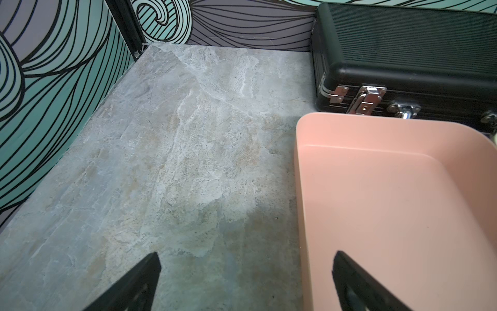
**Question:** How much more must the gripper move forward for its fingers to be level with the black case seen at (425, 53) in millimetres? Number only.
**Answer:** 179

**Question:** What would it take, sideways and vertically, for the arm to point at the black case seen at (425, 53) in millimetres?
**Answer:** right 218 / up 100

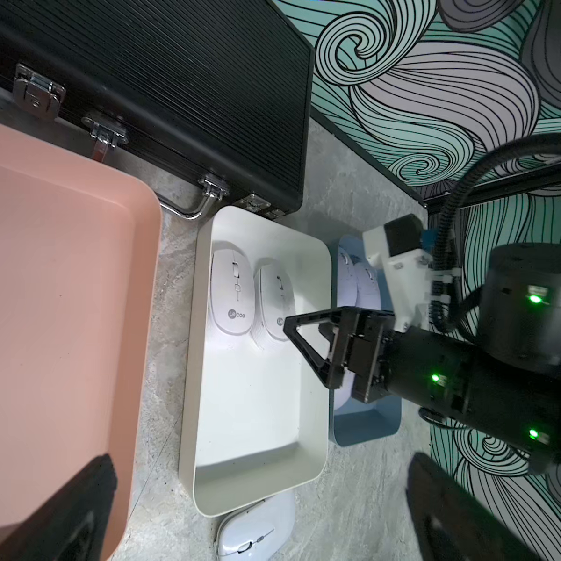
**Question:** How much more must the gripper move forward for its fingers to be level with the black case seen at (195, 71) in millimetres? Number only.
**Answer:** 258

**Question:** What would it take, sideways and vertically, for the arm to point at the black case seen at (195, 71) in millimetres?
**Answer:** left 56 / up 121

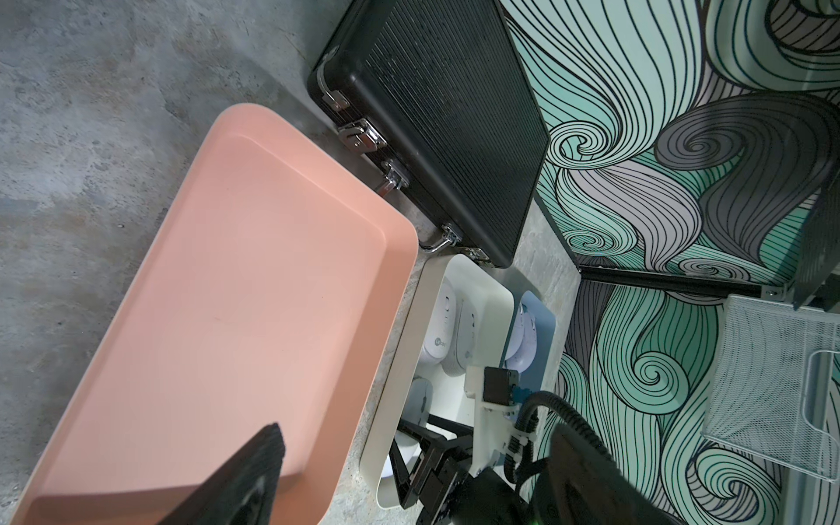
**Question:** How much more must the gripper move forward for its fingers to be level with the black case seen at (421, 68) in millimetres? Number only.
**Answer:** 226

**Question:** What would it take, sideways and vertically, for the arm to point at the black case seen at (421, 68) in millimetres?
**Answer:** right 6 / up 116

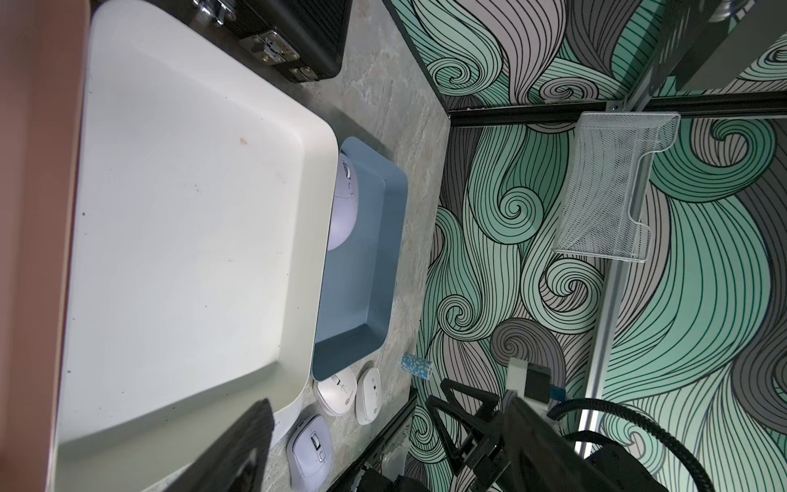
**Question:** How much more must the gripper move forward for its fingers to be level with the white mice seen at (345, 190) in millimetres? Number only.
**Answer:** 260

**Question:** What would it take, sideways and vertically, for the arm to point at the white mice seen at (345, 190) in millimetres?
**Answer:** left 51 / up 0

